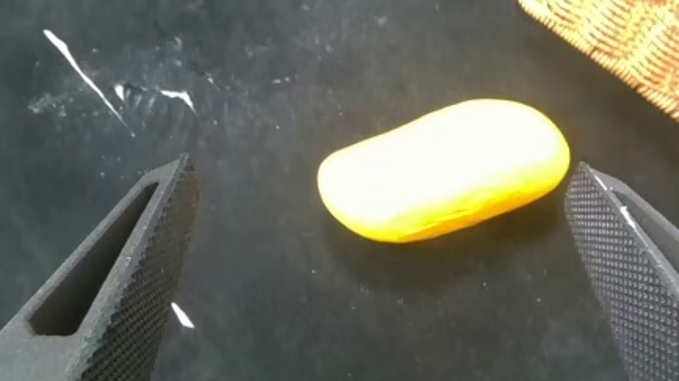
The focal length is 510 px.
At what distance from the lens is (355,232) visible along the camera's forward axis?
27.3 centimetres

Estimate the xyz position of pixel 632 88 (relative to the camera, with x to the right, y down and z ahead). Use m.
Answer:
(0.165, -0.057, 0.286)

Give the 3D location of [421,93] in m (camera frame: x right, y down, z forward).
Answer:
(0.048, -0.057, 0.300)

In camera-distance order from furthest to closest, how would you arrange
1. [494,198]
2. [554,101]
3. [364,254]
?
[554,101]
[364,254]
[494,198]

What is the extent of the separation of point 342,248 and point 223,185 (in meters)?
0.08

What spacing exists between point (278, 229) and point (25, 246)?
14.5cm

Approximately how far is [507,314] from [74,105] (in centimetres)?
28.3

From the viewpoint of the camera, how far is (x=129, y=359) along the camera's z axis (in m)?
0.09

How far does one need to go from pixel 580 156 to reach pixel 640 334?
7.91 inches

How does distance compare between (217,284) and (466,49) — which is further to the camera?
(466,49)

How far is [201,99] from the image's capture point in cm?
31.4

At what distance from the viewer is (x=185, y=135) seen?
30.5 cm

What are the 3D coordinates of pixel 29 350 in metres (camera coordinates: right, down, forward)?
(-0.046, 0.024, 0.075)

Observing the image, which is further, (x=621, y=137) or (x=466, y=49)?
(x=466, y=49)

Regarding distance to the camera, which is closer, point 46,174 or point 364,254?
point 364,254

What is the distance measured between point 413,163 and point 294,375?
11.9 cm

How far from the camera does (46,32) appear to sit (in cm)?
34.5

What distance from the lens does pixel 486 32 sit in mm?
310

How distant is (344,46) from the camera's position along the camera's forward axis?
31.7 centimetres

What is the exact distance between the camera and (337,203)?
9.67 inches

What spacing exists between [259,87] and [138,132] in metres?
0.08

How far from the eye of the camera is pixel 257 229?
0.28 m

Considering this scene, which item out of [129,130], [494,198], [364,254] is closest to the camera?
[494,198]
